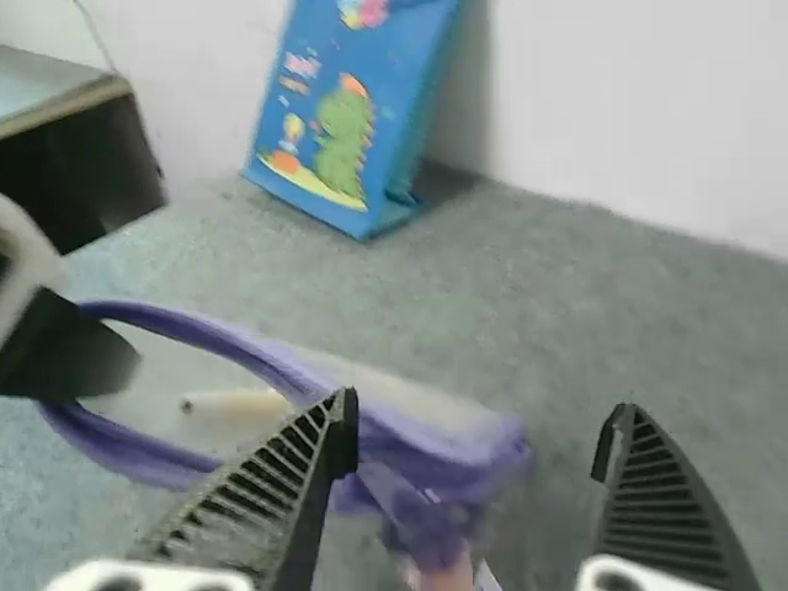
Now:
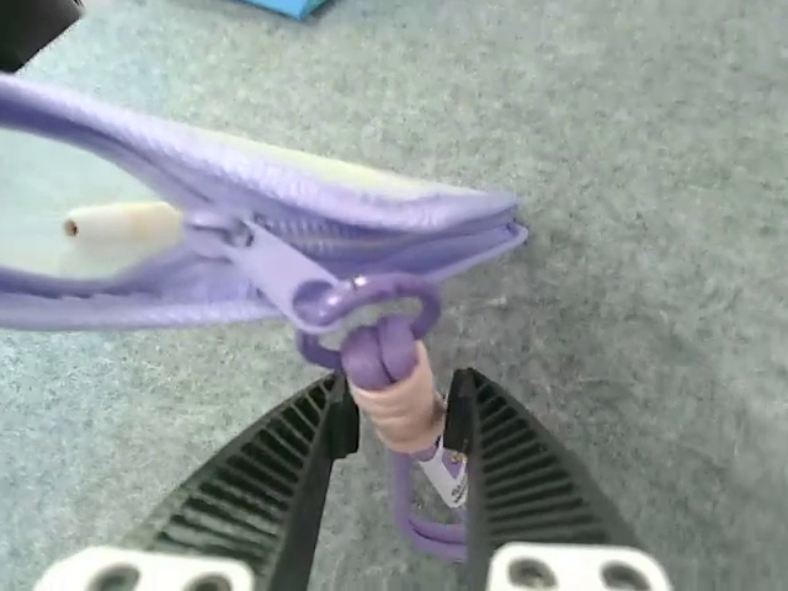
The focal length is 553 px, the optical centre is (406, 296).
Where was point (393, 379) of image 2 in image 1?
moved
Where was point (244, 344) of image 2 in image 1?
hidden
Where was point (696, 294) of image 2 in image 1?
hidden
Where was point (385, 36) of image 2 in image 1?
[427, 266]
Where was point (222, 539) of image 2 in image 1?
on the gripper
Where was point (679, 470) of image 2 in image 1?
out of view
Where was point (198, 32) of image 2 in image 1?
[270, 233]
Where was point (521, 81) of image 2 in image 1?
[536, 323]
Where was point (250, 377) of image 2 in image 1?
hidden
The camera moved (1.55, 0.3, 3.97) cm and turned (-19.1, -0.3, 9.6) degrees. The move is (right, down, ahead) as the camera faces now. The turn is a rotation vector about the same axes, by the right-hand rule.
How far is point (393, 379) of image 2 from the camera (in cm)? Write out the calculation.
In image 1: it moved, so can't triangulate
Depth: about 11.3 cm
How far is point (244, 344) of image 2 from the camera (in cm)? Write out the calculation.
In image 1: hidden, so can't triangulate
Depth: about 27.2 cm
